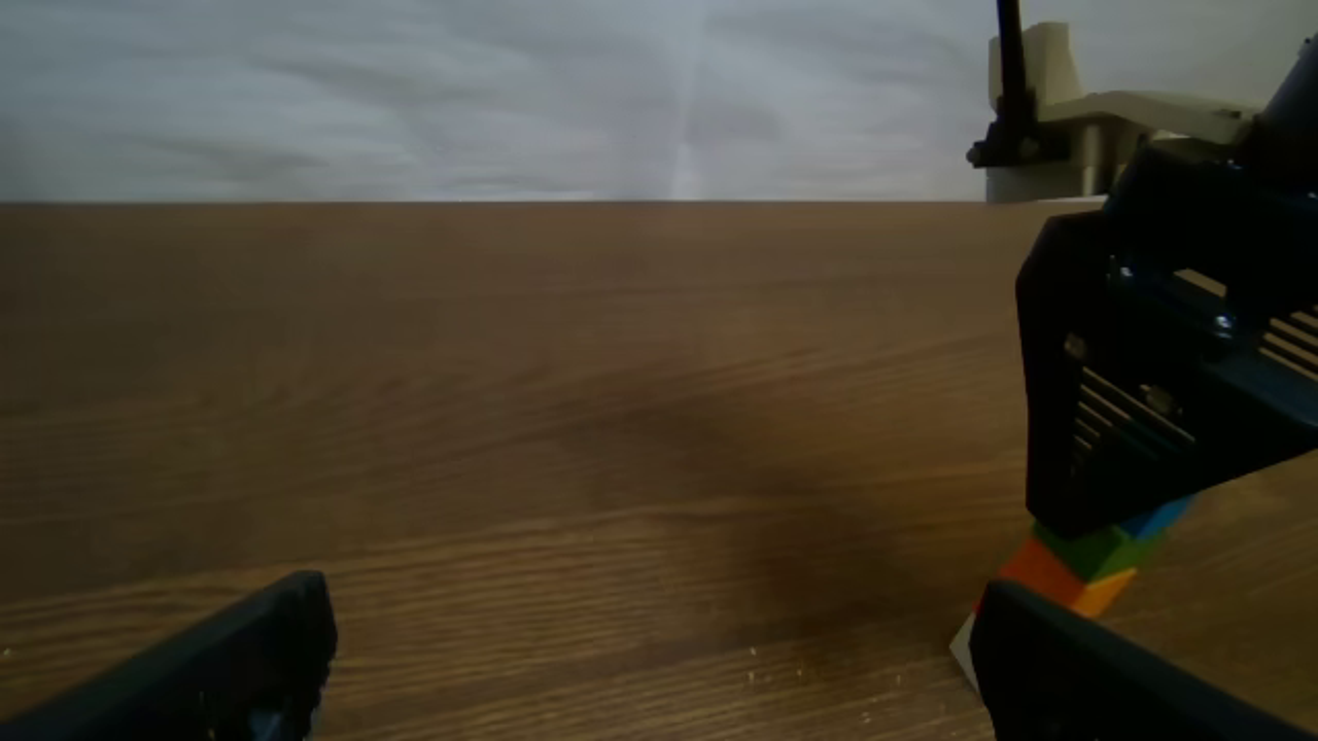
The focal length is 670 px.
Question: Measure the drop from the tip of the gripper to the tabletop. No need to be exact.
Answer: 17 centimetres.

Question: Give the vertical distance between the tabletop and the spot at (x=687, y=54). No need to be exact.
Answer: 14 centimetres.

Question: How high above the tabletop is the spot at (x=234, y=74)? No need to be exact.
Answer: 10 centimetres.

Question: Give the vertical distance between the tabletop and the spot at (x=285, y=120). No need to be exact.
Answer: 7 centimetres.

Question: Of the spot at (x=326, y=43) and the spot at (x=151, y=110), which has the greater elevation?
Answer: The spot at (x=326, y=43).

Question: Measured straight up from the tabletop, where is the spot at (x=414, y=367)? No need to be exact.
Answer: 0 centimetres.

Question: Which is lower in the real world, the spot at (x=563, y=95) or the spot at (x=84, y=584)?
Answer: The spot at (x=84, y=584).

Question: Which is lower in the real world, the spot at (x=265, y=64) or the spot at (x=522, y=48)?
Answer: The spot at (x=265, y=64).

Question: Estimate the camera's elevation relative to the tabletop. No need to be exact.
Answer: 25 centimetres.

